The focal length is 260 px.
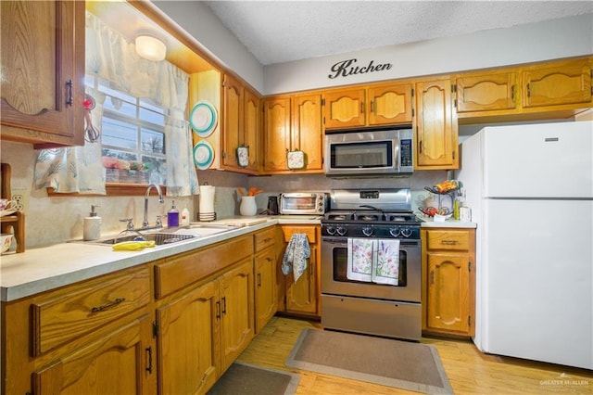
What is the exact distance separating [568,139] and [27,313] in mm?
2689

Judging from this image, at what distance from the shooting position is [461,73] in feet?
7.45

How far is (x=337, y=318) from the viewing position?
2156 mm

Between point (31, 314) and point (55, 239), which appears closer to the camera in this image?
point (31, 314)

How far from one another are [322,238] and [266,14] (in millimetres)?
1789

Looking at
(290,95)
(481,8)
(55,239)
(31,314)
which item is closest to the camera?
(31,314)

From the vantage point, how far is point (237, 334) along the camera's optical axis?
168cm

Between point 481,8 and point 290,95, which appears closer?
point 481,8

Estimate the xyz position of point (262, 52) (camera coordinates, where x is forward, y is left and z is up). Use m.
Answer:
(2.48, 0.32, 1.39)

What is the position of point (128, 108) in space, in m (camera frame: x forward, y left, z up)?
(1.73, 1.12, 0.59)

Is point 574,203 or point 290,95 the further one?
point 290,95

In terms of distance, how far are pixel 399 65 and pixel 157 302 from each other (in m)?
2.58

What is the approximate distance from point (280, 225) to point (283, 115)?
1.17 m

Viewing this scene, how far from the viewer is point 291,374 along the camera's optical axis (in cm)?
166

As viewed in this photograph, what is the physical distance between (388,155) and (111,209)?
2164 millimetres

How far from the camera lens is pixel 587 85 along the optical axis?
80.0 inches

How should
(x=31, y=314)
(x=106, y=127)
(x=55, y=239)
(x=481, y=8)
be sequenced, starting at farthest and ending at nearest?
(x=481, y=8) > (x=106, y=127) > (x=55, y=239) > (x=31, y=314)

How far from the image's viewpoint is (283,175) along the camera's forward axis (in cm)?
299

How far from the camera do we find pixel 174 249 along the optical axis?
46.1 inches

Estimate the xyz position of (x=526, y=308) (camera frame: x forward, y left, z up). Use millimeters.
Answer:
(1703, -1511, -726)

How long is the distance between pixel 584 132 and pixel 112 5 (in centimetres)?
284

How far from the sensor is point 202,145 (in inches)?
83.2

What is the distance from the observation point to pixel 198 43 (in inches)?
70.0
